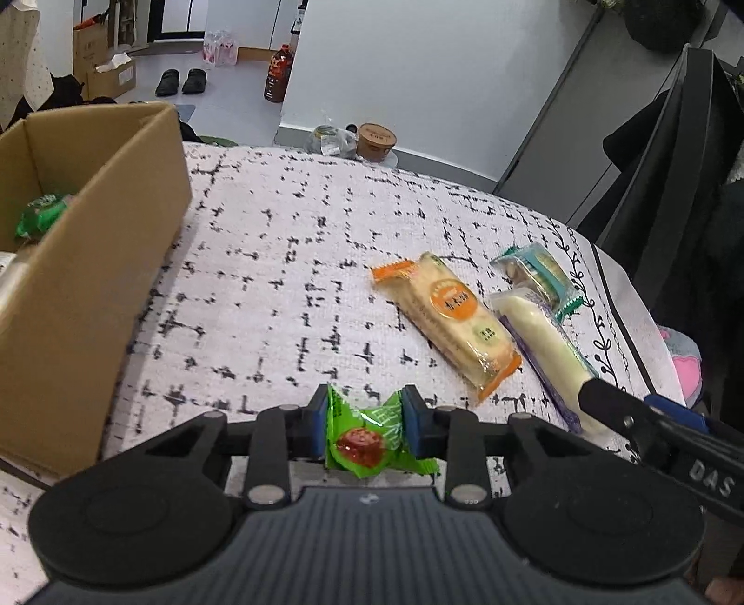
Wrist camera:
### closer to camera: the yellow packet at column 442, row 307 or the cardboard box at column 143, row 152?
cardboard box

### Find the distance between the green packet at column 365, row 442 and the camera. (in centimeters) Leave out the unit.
12.6

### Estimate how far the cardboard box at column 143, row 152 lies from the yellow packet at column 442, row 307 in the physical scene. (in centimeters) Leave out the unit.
18.8

